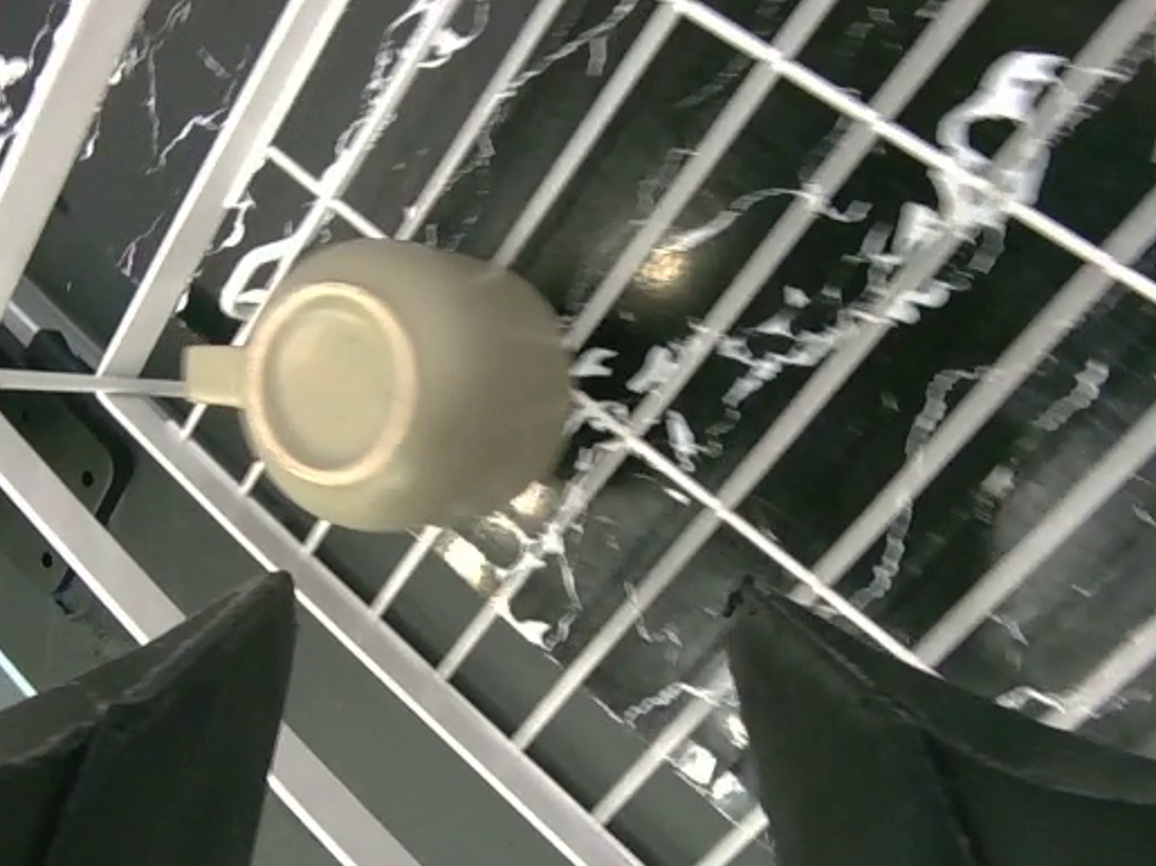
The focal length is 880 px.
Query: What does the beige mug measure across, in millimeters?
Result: Around 72 millimetres
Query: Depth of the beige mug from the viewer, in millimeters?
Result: Around 166 millimetres
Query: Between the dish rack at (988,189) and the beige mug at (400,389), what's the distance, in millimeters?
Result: Around 154 millimetres
